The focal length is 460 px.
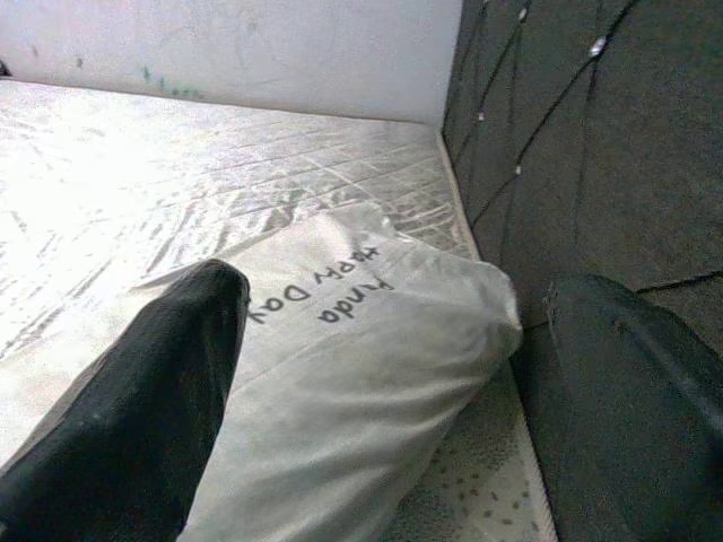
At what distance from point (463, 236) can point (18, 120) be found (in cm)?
103.2

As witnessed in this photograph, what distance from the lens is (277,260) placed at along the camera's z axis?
44.0 centimetres

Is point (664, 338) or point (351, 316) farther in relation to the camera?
point (351, 316)

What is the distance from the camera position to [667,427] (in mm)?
65

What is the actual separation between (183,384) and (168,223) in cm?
76.3

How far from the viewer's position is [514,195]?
1.948 feet

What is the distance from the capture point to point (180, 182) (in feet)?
2.886

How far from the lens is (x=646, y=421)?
0.228 feet

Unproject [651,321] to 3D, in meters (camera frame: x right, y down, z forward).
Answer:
(0.047, 0.009, 0.074)

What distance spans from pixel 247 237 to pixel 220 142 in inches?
15.71

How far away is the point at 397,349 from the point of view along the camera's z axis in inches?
14.90

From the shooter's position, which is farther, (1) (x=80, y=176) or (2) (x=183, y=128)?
(2) (x=183, y=128)

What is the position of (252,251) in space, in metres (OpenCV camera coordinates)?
(-0.110, -0.017, 0.471)

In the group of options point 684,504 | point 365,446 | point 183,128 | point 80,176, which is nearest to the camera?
point 684,504

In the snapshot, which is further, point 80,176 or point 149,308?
point 80,176

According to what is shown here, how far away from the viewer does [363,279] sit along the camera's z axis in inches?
16.58

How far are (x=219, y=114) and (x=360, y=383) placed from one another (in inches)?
40.84

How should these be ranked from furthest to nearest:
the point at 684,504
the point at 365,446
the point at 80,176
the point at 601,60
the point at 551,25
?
1. the point at 80,176
2. the point at 551,25
3. the point at 601,60
4. the point at 365,446
5. the point at 684,504

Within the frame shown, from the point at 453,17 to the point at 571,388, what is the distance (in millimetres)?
1195

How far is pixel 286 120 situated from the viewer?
3.899 ft

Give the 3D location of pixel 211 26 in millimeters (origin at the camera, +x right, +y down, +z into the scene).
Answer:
(-377, -614, 1165)

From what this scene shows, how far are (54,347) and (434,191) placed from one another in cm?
72.2

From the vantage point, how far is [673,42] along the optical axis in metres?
0.308
